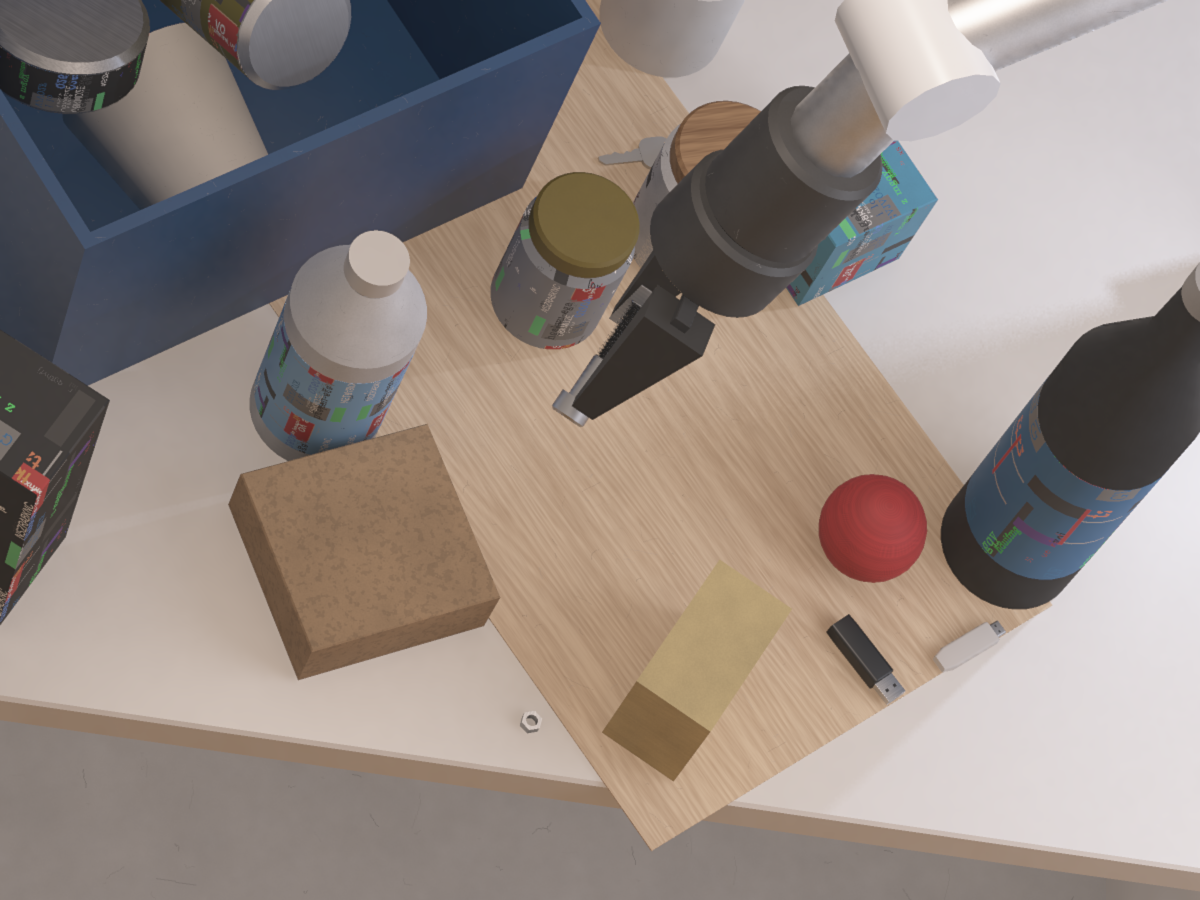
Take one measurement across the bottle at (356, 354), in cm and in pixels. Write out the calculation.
True size ≈ 6.7 cm
Opposite edges: (277, 322), (404, 374)
Size in the image = √((404 - 277)² + (374 - 322)²) = 137 px
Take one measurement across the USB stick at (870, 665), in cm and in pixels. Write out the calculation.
True size ≈ 5.0 cm
Opposite edges: (837, 622), (896, 698)
Size in the image = √((896 - 837)² + (698 - 622)²) = 96 px
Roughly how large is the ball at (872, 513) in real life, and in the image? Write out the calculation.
True size ≈ 5.6 cm
Opposite edges: (872, 474), (872, 582)
Size in the image = 582 - 474 = 108 px
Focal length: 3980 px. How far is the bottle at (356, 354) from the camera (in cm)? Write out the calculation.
Depth = focal length · true size / size in the image = 3980 · 6.7 / 137 = 194.6 cm
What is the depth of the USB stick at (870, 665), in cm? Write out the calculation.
Depth = focal length · true size / size in the image = 3980 · 5.0 / 96 = 207.3 cm
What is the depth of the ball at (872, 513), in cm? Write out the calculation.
Depth = focal length · true size / size in the image = 3980 · 5.6 / 108 = 206.4 cm
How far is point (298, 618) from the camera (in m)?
1.96
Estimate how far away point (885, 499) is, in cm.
205.4
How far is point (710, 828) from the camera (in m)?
2.69
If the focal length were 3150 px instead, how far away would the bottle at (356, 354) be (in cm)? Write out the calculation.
Depth = focal length · true size / size in the image = 3150 · 6.7 / 137 = 154.1 cm
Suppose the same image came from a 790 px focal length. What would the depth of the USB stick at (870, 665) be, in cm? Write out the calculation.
Depth = focal length · true size / size in the image = 790 · 5.0 / 96 = 41.1 cm
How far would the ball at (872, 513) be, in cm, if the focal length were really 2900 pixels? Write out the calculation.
Depth = focal length · true size / size in the image = 2900 · 5.6 / 108 = 150.4 cm
